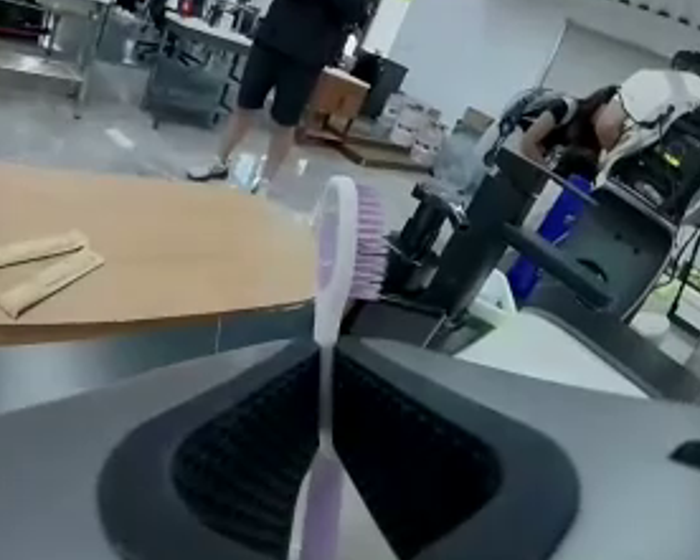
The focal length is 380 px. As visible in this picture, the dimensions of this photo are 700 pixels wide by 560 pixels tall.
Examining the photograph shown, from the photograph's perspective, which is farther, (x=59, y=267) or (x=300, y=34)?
(x=300, y=34)

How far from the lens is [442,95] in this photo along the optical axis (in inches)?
174.53

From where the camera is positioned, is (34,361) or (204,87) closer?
(34,361)

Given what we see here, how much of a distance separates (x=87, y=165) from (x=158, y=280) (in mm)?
1410

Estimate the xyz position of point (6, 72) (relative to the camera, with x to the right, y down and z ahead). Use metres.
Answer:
(-2.426, -1.248, 1.787)

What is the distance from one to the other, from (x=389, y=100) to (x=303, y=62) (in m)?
3.245

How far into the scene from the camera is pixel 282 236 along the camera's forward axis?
3.479 feet

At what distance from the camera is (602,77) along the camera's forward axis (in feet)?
11.629

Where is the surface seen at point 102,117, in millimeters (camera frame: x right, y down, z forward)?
(-1631, -961, 2037)

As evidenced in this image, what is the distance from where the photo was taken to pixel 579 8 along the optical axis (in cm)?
324.6

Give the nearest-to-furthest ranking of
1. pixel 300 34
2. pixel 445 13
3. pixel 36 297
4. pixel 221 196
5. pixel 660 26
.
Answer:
pixel 36 297, pixel 221 196, pixel 300 34, pixel 660 26, pixel 445 13

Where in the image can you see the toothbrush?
(330, 257)

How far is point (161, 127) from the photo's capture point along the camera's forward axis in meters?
2.348

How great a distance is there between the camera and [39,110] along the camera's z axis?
172.4cm

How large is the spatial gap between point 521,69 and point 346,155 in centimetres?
240.9

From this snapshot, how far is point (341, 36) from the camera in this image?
1632 millimetres

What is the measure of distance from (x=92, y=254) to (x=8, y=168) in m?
0.360

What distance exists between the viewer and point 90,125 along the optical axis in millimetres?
1892
